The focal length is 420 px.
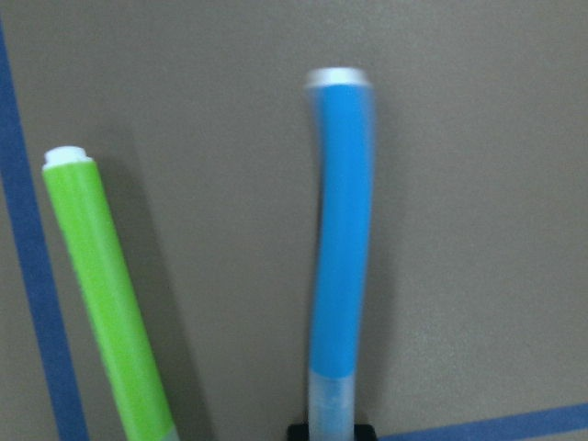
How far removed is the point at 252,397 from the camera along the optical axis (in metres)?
0.15

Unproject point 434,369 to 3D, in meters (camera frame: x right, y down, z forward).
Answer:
(0.051, 0.055, 0.153)

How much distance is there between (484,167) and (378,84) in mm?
47

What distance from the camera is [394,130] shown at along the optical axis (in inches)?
5.76

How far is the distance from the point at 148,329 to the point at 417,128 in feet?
0.38

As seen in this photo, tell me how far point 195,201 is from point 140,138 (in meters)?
0.03

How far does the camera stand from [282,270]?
5.83 inches

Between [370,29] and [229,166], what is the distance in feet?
0.22

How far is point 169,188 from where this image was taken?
14.5cm

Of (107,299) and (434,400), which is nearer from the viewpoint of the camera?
(107,299)

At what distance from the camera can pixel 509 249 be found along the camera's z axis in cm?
15.1

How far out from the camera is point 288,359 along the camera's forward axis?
0.15 metres

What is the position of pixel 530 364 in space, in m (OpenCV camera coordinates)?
(0.086, 0.053, 0.154)

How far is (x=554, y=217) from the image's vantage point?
0.494 feet

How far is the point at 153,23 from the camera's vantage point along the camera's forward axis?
14.1cm

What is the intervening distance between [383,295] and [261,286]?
43mm

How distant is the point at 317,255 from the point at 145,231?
6.0 cm

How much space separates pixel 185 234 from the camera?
0.481ft

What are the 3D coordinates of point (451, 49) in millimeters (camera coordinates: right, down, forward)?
(54, -58, 145)
